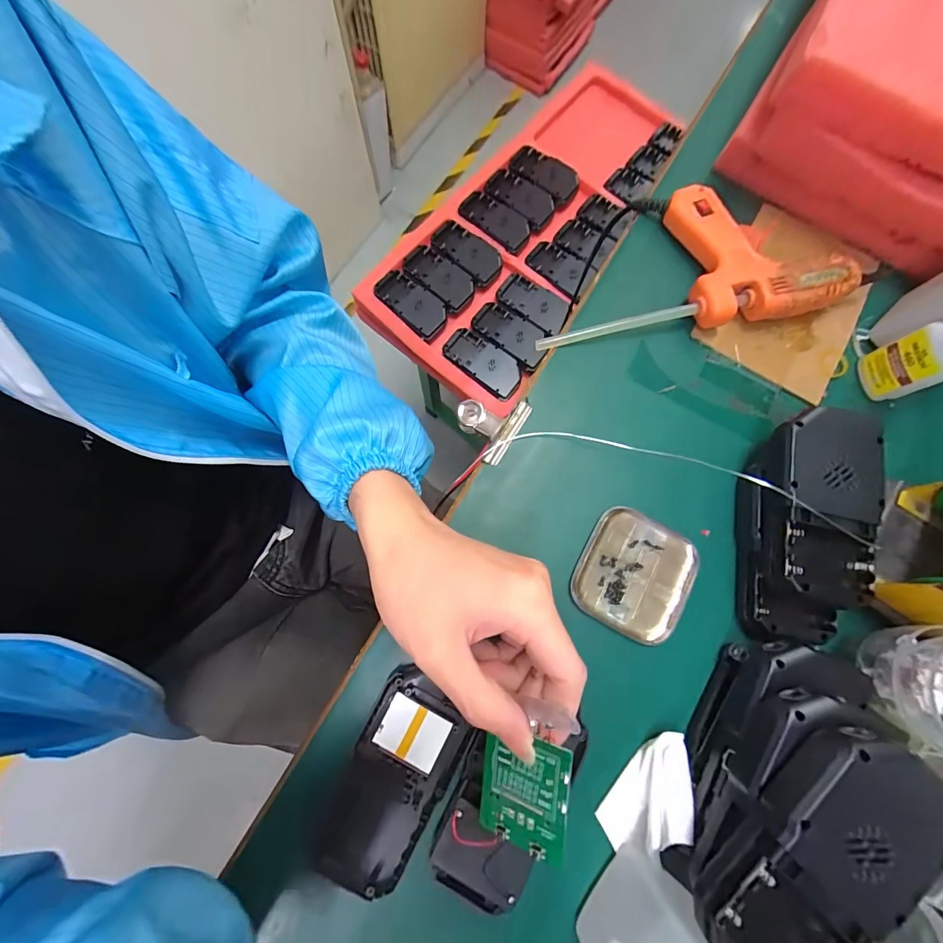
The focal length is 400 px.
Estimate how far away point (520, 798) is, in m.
0.192
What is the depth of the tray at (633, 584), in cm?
25.5
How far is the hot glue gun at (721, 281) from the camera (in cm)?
29.2
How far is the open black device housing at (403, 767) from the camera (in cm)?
23.0
